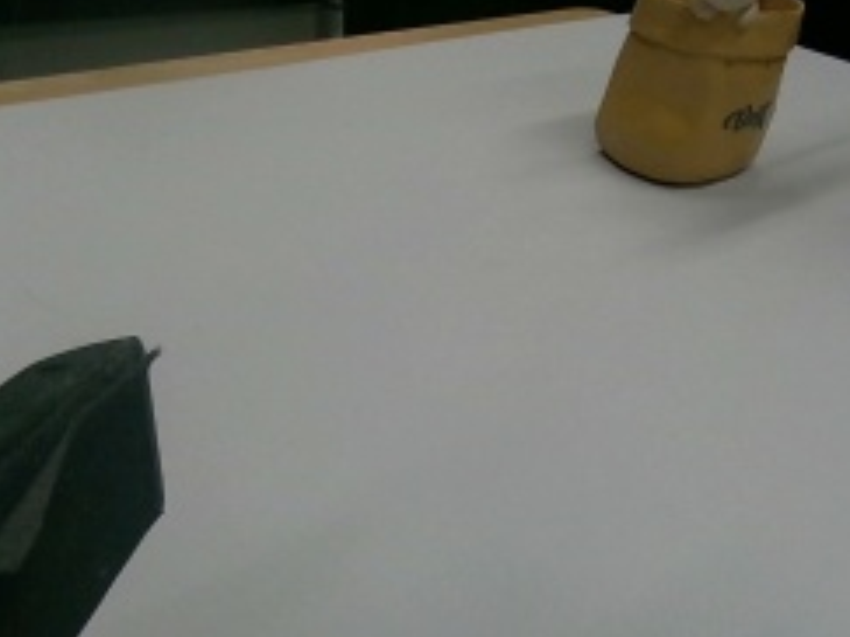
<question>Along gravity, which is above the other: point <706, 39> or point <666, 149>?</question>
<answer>Point <706, 39> is higher.</answer>
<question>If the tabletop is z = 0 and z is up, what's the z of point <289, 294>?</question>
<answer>Its height is 0.000 meters.</answer>
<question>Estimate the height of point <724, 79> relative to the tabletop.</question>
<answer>Its height is 0.052 meters.</answer>
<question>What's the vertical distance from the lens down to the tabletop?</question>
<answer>The camera is at 0.147 meters.</answer>
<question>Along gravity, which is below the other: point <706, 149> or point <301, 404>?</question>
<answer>It's point <301, 404>.</answer>
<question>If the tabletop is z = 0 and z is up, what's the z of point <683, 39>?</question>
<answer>Its height is 0.066 meters.</answer>
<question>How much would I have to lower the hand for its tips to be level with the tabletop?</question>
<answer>The tips are 0.075 meters up.</answer>
